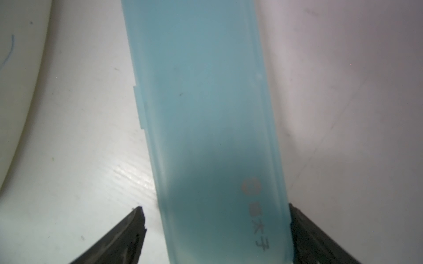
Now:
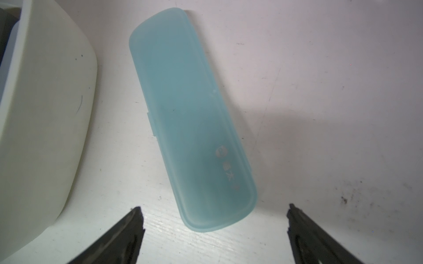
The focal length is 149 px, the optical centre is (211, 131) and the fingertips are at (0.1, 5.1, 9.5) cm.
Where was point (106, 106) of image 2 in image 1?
[67, 61]
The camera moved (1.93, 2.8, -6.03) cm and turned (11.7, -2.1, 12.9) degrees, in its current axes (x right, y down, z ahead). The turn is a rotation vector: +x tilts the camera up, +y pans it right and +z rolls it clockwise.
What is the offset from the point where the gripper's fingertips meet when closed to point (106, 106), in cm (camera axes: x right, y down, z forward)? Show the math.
Match in image 1: (67, 61)
Lens distortion: small
With the camera's turn undone = (67, 61) rotated by (-11.7, 2.1, -12.9) degrees = (76, 126)
Shift in x = 76 − 106 = -30 px
Pixels from centre = 76 − 211 = -135 px
Depth = (focal length × move right − pixels from centre × move ahead) / shift = (149 × 1.93 − (-135) × (-6.03)) / (-30) = (287.57 − 814.05) / (-30) = -526.48 / (-30) = 17.5 cm
Right of the camera ≈ -12.5 cm
Down from the camera ≈ -2.8 cm
From the fingertips = (right, down, depth) − fingertips = (-12.5, -2.8, 17.5) − (0.1, 5.1, 9.5) = (-12.6, -7.9, 8.0) cm
Between the fingers? no
